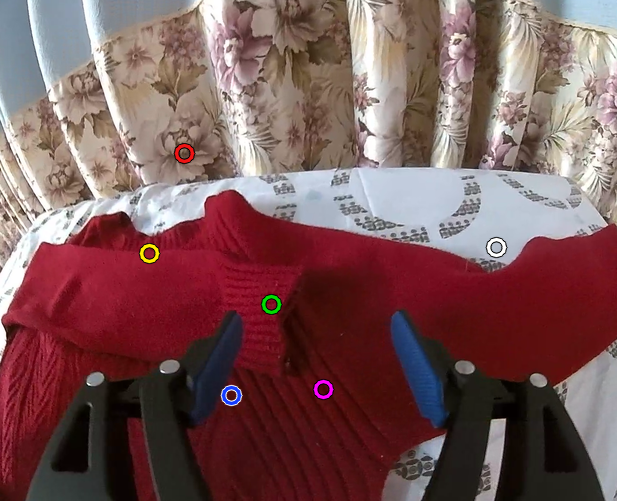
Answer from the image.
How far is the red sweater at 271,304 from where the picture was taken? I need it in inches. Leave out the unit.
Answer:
6.4
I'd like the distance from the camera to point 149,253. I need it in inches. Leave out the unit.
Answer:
8.6
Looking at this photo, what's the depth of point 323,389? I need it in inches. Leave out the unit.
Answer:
5.3
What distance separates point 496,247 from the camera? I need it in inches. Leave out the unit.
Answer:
7.9
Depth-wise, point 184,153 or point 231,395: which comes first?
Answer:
point 231,395
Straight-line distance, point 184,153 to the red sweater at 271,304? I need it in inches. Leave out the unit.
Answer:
16.4
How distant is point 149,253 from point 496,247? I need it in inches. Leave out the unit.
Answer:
12.2
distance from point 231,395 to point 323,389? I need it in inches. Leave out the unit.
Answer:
2.1
